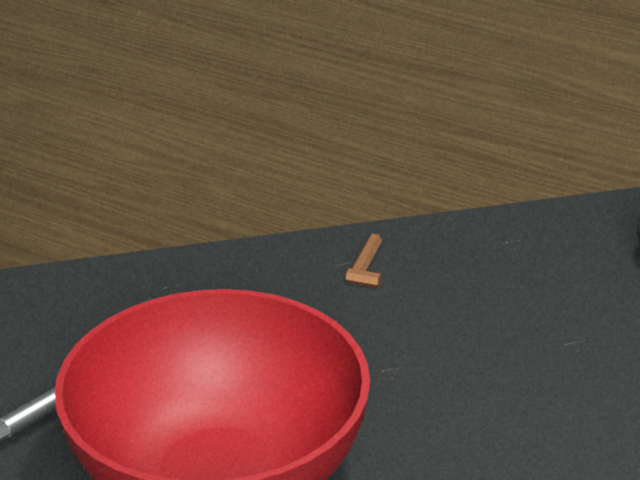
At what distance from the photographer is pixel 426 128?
11.158 ft

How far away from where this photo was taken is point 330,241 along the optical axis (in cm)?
78.6

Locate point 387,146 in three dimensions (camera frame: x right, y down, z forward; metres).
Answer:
(0.149, -0.206, 3.334)

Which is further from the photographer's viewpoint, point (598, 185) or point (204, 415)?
point (598, 185)

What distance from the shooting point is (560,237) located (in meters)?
0.787

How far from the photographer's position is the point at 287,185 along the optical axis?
3.198 meters

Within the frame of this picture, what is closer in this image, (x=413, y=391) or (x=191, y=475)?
(x=191, y=475)

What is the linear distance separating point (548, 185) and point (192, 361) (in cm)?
258.5

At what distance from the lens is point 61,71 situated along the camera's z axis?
365.3 cm

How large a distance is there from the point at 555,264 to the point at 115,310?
0.222 m

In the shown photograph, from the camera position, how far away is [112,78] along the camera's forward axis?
142.53 inches

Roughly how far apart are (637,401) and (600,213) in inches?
6.22

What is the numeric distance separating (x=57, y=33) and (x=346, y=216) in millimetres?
1136

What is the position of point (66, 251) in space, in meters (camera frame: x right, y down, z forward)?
(-0.502, 0.023, 2.992)

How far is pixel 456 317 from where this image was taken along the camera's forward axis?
729 mm

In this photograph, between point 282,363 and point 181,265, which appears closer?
point 282,363

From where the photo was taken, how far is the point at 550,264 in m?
0.766
